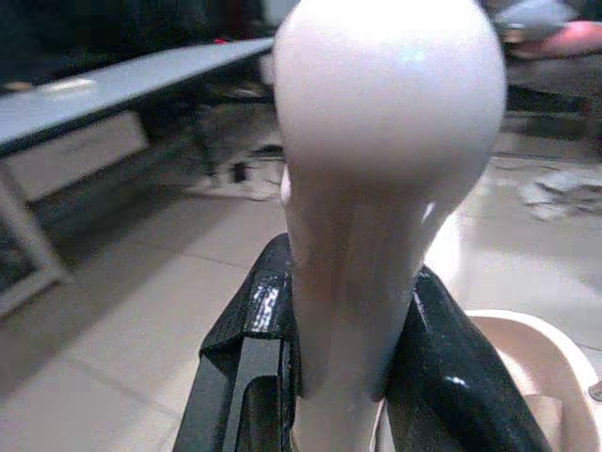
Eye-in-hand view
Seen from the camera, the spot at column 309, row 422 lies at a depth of 8.1 cm.
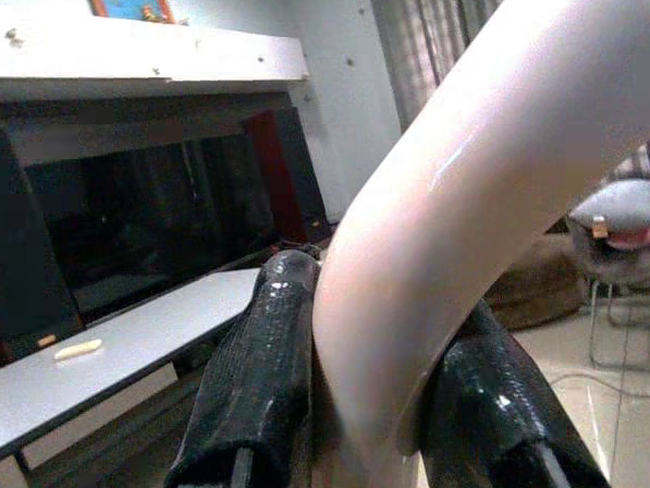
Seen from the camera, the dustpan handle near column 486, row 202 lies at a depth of 5.6 cm.
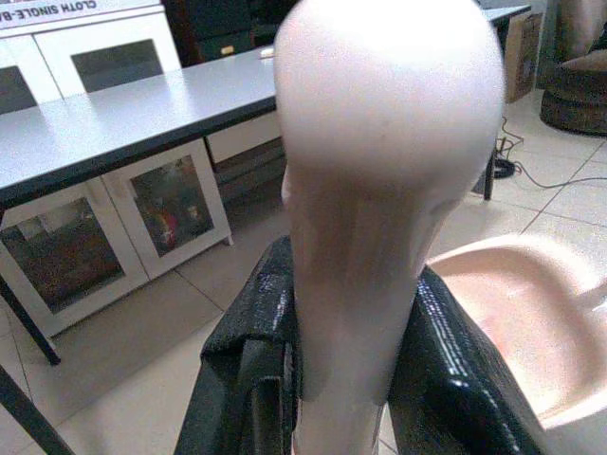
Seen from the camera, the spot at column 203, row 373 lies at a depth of 6.1 cm.
